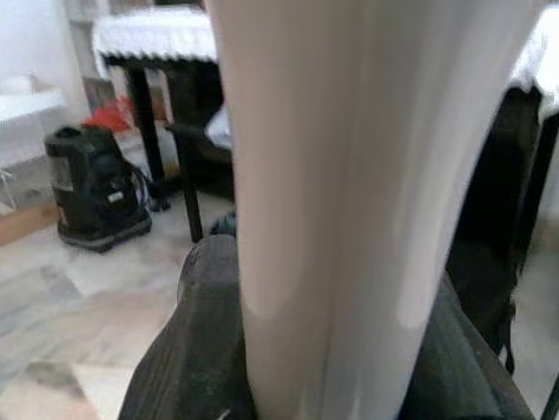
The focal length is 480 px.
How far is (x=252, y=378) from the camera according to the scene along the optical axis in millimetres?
62

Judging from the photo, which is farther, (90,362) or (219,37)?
(90,362)

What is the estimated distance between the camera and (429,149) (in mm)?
56

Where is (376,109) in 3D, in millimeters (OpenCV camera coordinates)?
(11, -11, 53)

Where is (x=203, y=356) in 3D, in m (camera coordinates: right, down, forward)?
(-0.010, 0.019, 0.059)

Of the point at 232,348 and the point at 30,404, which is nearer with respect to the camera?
the point at 232,348

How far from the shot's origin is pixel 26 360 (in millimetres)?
1156

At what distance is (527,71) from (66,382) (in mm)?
1187

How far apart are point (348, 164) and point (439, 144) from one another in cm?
1.1

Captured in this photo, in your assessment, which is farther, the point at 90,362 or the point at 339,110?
the point at 90,362

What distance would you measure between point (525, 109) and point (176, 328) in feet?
3.58

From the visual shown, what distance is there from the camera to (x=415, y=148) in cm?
5.5

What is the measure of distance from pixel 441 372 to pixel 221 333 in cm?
2.9

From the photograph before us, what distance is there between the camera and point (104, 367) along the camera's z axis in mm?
1129

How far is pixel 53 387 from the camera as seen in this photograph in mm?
1076

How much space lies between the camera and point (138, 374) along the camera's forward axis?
6.2 cm

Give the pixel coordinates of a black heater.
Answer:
(96, 185)

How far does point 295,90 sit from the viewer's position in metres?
0.05
